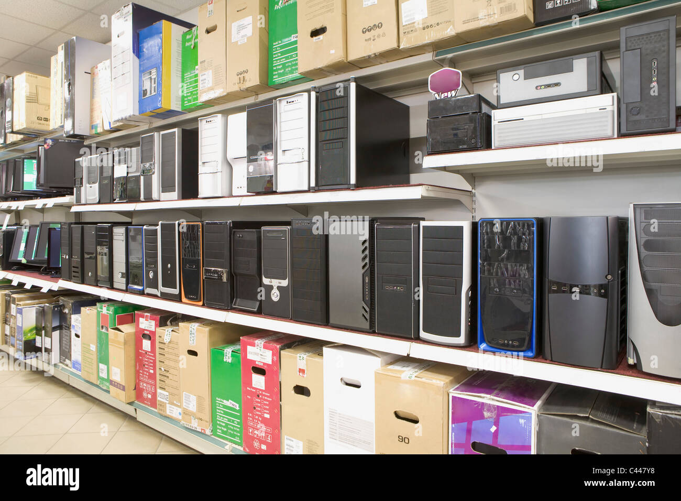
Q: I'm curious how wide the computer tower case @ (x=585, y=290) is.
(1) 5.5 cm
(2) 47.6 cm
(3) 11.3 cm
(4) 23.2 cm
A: (4) 23.2 cm
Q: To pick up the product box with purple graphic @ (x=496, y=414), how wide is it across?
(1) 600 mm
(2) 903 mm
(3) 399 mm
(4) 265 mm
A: (4) 265 mm
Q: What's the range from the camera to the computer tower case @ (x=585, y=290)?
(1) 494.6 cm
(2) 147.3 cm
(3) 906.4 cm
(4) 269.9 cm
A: (2) 147.3 cm
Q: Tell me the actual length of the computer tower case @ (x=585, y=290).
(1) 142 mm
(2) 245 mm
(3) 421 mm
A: (3) 421 mm
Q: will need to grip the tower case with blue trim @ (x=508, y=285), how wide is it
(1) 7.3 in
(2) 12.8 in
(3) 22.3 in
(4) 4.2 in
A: (1) 7.3 in
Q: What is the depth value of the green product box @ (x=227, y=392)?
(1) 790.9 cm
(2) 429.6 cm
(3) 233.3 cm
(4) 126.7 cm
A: (3) 233.3 cm
